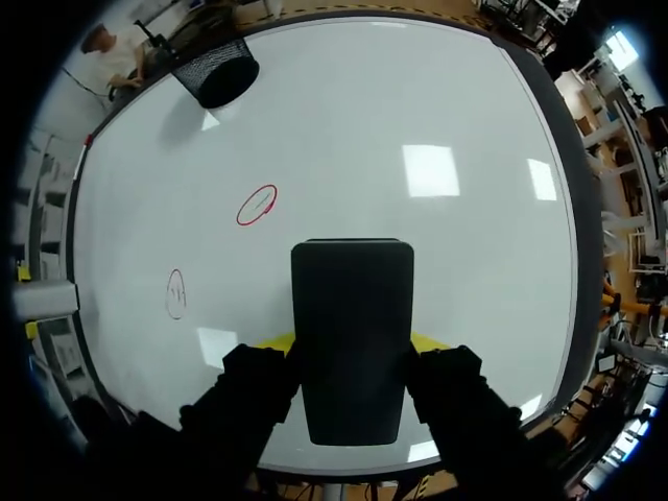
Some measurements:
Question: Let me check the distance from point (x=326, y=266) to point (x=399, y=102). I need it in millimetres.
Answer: It's about 177 mm.

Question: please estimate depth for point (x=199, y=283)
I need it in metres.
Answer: Estimated at 0.167 m.

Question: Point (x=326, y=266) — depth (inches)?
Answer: That's 3.2 in.

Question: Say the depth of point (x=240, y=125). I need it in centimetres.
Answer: I'd estimate 16.9 cm.

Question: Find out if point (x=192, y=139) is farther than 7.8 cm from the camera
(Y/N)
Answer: Y

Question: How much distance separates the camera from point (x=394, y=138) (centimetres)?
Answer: That's 16.6 cm.

